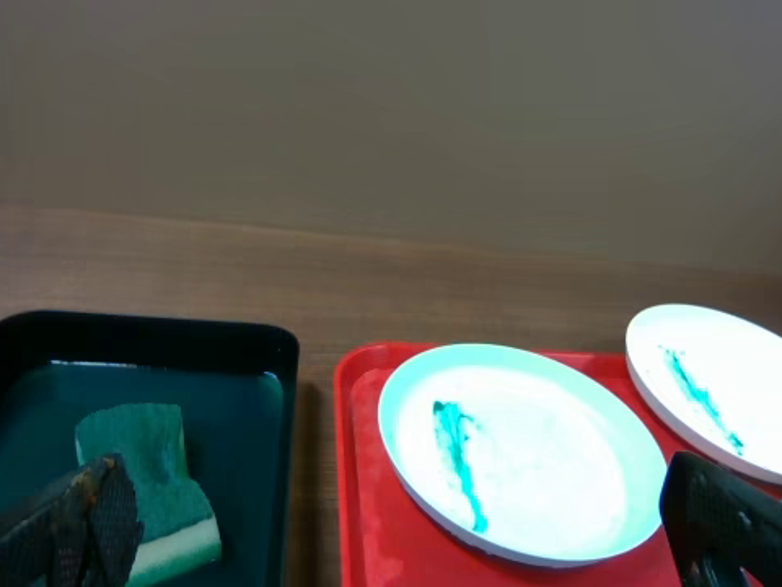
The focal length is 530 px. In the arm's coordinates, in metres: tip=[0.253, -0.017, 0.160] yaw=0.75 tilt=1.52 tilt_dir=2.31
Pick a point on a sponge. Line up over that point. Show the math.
Sponge: at (132, 429)
Spot straight below the gripper: below the picture
Error right in the picture ≈ -0.118 m
Error up in the picture ≈ 0.139 m
Picture right, in the arm's axes = (cos(yaw), sin(yaw)) = (cos(0.75), sin(0.75)) = (0.732, 0.682)
Picture up, in the arm's axes = (-sin(yaw), cos(yaw)) = (-0.682, 0.732)
Move = error right · picture right + error up · picture up = -0.118 · (0.732, 0.682) + 0.139 · (-0.682, 0.732) = (-0.181, 0.021) m
New position = tip + move = (0.253, -0.017) + (-0.181, 0.021) = (0.072, 0.004) m
Length of the move = √((-0.181)² + 0.021²) = 0.182 m
Lined up already (within 0.02 m)? 0.182 ≥ 0.02, so no
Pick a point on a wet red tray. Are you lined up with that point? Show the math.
Wet red tray: at (401, 551)
Spot straight below the gripper: below the picture
Error right in the picture ≈ 0.029 m
Error up in the picture ≈ 0.107 m
Picture right, in the arm's axes = (cos(yaw), sin(yaw)) = (cos(0.75), sin(0.75)) = (0.732, 0.682)
Picture up, in the arm's axes = (-sin(yaw), cos(yaw)) = (-0.682, 0.732)
Move = error right · picture right + error up · picture up = 0.029 · (0.732, 0.682) + 0.107 · (-0.682, 0.732) = (-0.052, 0.098) m
New position = tip + move = (0.253, -0.017) + (-0.052, 0.098) = (0.201, 0.081) m
Length of the move = √((-0.052)² + 0.098²) = 0.111 m
Lined up (within 0.02 m)? 0.111 ≥ 0.02, so no
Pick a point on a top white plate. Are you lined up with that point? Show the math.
Top white plate: at (733, 385)
Spot straight below the gripper: below the picture
Error right in the picture ≈ 0.308 m
Error up in the picture ≈ 0.282 m
Picture right, in the arm's axes = (cos(yaw), sin(yaw)) = (cos(0.75), sin(0.75)) = (0.732, 0.682)
Picture up, in the arm's axes = (-sin(yaw), cos(yaw)) = (-0.682, 0.732)
Move = error right · picture right + error up · picture up = 0.308 · (0.732, 0.682) + 0.282 · (-0.682, 0.732) = (0.033, 0.416) m
New position = tip + move = (0.253, -0.017) + (0.033, 0.416) = (0.286, 0.399) m
Length of the move = √(0.033² + 0.416²) = 0.417 m
Lined up (within 0.02 m)? 0.417 ≥ 0.02, so no
